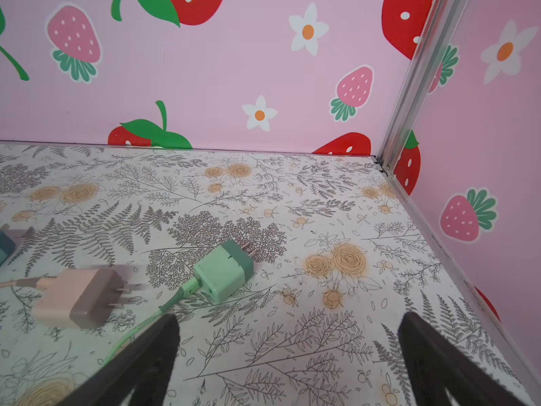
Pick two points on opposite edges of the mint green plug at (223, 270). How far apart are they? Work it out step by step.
Real span: about 4.4 cm
Edges: (209, 253), (238, 288)
Span in pixels = sqrt((238 - 209)^2 + (288 - 253)^2) = 45 px
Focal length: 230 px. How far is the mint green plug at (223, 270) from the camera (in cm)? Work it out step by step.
Distance = focal length * real span / span in pixels = 230 * 4.4 / 45 = 22.5 cm
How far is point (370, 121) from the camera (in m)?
0.453
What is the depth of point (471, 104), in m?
0.330
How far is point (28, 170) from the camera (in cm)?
33.4
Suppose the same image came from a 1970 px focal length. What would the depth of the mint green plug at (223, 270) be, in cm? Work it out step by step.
Distance = focal length * real span / span in pixels = 1970 * 4.4 / 45 = 192.6 cm
